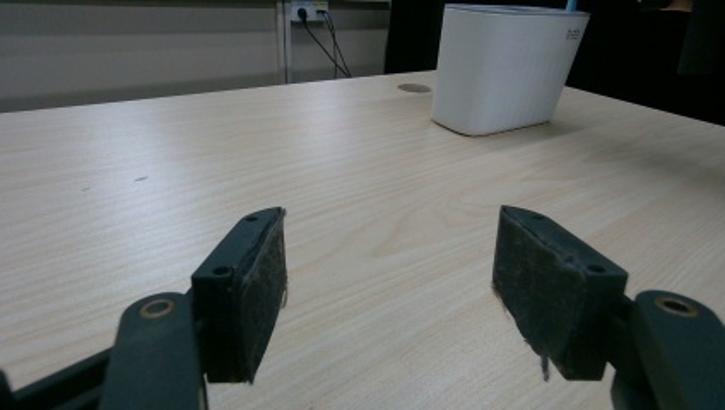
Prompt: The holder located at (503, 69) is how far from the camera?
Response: roughly 331 millimeters

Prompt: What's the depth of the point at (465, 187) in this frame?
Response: roughly 278 millimeters

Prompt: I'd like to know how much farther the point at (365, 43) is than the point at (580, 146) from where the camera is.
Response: roughly 1378 millimeters

